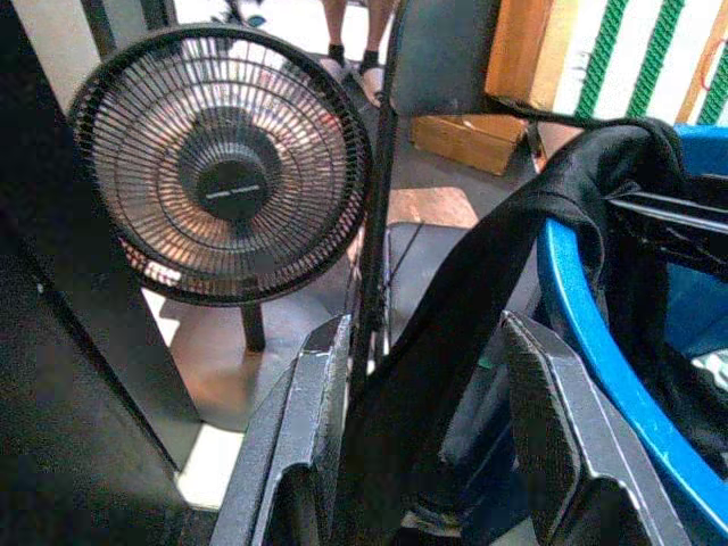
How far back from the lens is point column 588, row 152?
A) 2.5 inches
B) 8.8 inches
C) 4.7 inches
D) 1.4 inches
B)

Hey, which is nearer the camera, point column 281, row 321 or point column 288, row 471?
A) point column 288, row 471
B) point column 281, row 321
A)

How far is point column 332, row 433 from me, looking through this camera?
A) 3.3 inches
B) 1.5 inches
A)

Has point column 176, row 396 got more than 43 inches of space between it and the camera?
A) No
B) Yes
A)

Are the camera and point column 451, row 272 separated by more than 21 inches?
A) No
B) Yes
A)

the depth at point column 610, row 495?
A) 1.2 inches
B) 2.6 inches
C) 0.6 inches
B)

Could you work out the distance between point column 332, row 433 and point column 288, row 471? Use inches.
0.6 inches

